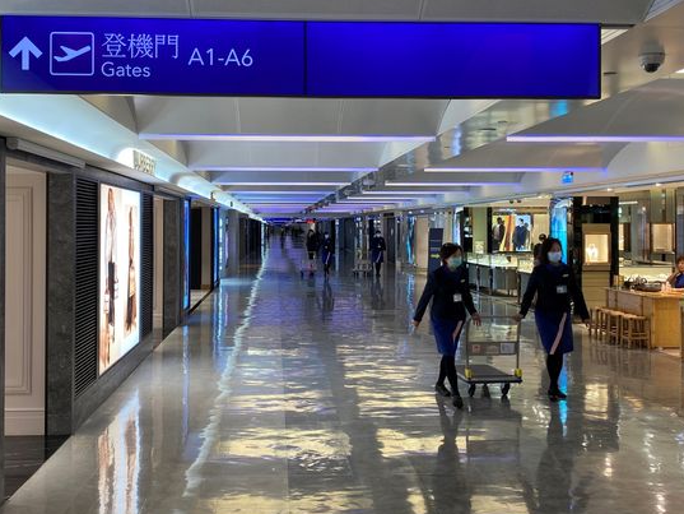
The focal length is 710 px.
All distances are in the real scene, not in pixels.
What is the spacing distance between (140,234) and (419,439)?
5.91 meters

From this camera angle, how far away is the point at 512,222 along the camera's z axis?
25603 mm

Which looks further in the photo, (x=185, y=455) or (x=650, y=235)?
(x=650, y=235)

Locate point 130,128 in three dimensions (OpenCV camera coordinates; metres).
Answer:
(-2.15, -1.31, 7.14)

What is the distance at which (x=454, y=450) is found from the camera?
6099mm

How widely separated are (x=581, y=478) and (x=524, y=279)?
14.4 metres

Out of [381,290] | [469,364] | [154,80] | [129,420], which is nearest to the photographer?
[154,80]

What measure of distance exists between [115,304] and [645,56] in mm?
6678

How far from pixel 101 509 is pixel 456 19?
3.79 metres

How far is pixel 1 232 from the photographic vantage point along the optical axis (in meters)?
4.80

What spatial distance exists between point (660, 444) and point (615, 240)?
32.0 ft

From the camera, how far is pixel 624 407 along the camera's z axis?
25.5 ft

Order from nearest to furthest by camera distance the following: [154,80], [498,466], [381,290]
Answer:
1. [154,80]
2. [498,466]
3. [381,290]

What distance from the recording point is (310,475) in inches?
213

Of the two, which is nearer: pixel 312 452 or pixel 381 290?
pixel 312 452

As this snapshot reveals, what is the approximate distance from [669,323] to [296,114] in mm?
7996

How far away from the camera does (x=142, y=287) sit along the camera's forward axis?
10.7m

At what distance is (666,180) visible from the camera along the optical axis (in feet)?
41.5

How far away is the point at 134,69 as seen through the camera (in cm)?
325

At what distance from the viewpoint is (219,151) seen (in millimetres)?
10654

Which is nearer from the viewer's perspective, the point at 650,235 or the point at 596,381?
the point at 596,381

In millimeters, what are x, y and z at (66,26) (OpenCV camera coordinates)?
(-1289, -1081, 3268)

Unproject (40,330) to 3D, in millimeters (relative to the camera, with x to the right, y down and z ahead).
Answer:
(-2912, 713, 6712)
